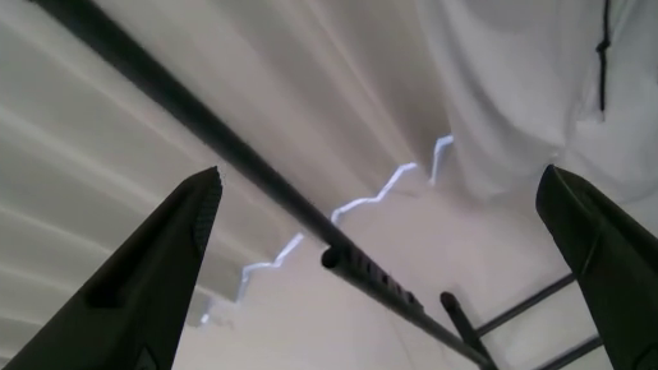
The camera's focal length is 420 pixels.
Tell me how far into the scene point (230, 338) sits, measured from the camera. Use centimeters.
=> 135.3 centimetres
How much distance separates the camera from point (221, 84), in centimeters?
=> 92.7 centimetres
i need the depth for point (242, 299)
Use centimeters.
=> 140.7 centimetres
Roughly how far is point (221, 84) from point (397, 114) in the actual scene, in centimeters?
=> 47.1 centimetres
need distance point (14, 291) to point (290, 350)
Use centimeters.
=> 74.5 centimetres
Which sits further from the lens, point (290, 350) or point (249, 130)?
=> point (290, 350)
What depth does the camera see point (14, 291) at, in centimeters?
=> 109.1 centimetres
